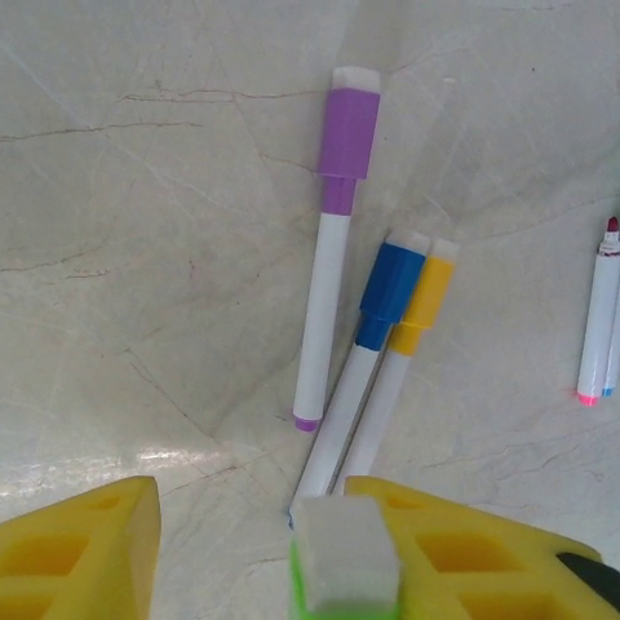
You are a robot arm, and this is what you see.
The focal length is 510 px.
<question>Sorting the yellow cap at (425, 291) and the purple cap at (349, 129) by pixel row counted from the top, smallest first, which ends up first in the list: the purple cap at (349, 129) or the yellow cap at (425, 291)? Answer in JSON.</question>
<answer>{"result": "the purple cap"}</answer>
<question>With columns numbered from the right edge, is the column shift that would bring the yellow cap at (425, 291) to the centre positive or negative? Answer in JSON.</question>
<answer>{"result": "positive"}</answer>
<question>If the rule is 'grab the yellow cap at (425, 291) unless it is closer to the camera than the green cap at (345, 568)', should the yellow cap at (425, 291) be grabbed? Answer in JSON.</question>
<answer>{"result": "yes"}</answer>
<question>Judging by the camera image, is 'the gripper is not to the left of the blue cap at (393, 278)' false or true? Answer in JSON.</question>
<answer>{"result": "false"}</answer>
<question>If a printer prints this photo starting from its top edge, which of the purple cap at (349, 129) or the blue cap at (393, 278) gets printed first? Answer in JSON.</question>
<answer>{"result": "the purple cap"}</answer>
